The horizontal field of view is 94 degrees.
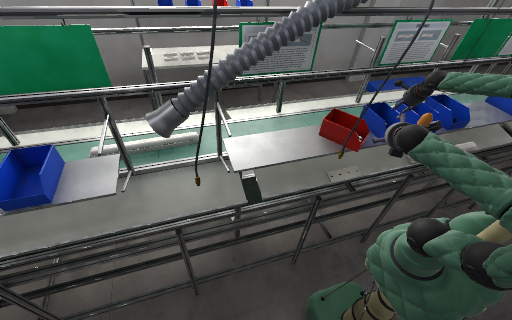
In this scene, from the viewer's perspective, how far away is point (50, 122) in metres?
3.20

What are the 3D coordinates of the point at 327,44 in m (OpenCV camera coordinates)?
(1.247, -2.014, 4.180)

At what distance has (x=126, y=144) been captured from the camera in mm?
1337

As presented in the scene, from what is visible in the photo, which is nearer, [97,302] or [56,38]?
[56,38]

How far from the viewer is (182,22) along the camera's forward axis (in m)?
3.29

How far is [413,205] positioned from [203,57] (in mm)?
2851

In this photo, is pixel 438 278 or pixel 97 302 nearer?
pixel 438 278

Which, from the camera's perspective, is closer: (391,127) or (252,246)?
(391,127)

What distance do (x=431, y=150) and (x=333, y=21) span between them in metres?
4.17

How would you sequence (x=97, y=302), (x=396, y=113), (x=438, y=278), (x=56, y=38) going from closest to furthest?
(x=56, y=38) → (x=438, y=278) → (x=396, y=113) → (x=97, y=302)

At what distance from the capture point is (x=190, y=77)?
12.556 feet

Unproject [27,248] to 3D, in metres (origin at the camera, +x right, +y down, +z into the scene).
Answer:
(-0.988, 0.383, 1.037)

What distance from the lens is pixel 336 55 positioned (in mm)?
4384

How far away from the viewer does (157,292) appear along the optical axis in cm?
171.0

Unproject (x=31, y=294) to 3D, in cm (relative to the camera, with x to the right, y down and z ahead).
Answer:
(-141.1, 84.5, 150.7)

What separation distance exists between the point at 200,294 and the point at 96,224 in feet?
3.42

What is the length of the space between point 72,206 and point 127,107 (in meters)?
2.82

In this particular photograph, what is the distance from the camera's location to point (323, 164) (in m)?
1.50

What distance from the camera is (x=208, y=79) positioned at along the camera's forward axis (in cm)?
70.3

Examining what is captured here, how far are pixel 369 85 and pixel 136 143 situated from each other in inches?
154.79

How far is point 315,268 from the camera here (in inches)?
79.16

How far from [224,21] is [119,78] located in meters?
1.74

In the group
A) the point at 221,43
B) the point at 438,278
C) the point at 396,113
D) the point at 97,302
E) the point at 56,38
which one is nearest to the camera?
the point at 56,38
